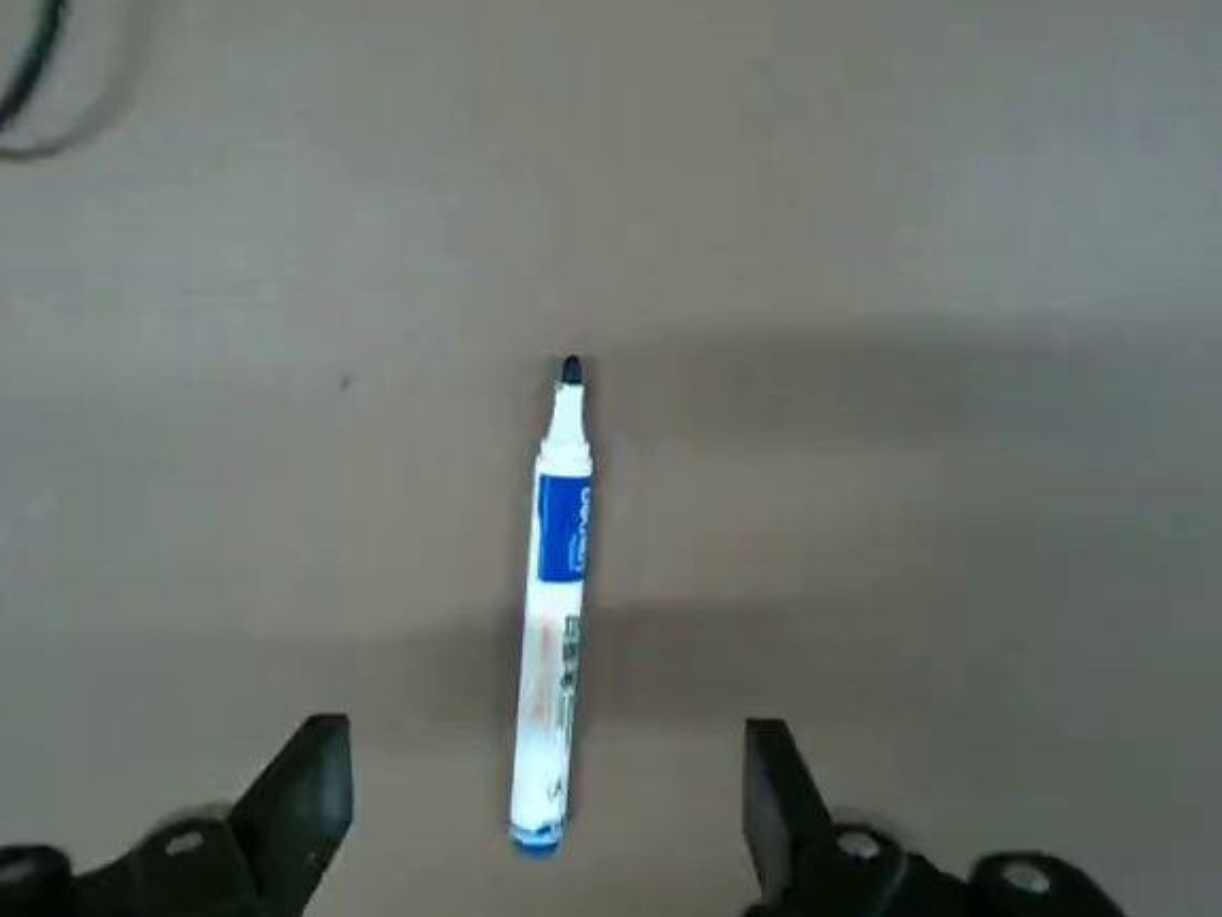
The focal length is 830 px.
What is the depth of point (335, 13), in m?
0.20
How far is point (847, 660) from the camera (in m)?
0.23
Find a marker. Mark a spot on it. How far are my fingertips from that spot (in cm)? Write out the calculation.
Where the fingertips would meet: pixel (550, 743), depth ~ 15.6 cm
Marker: pixel (559, 517), depth ~ 21.1 cm
Ahead = object depth - fingertip depth = 21.1 - 15.6 = 5.5 cm
Right of the fingertips ~ -0.1 cm
Down from the fingertips ~ -4.0 cm
Distance = sqrt(ahead**2 + right**2 + down**2) = sqrt(5.5**2 + (-0.1)**2 + (-4.0)**2) = 6.8 cm
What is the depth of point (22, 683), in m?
0.23
